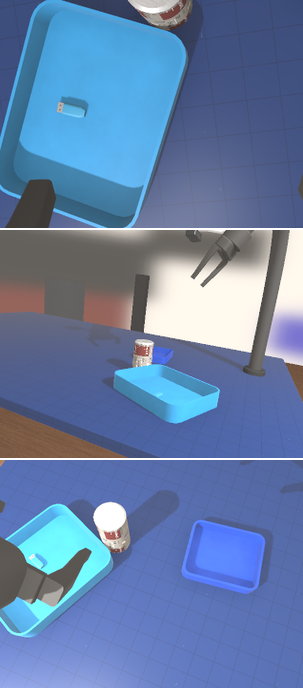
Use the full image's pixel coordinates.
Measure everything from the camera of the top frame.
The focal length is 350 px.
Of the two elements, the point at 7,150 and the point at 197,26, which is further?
the point at 7,150

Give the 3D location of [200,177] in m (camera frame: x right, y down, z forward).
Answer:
(0.067, 0.085, 0.471)

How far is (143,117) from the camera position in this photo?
47.4 centimetres

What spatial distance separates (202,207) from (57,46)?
29.9 cm

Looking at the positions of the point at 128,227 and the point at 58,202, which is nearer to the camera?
the point at 128,227

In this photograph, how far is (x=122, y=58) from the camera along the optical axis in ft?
1.55

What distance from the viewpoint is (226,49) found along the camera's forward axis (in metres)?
0.45

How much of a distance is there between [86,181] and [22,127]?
4.79 inches

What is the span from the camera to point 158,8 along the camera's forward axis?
1.120ft

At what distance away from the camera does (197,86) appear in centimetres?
46.2

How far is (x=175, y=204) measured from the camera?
48.0 centimetres

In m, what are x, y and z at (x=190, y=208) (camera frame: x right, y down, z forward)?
(0.054, 0.129, 0.477)

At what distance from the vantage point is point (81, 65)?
1.582 feet

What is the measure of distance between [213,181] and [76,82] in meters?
0.23

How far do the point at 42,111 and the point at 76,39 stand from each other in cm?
11.2

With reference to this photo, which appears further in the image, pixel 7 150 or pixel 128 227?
pixel 7 150

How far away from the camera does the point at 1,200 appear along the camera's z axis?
1.716ft
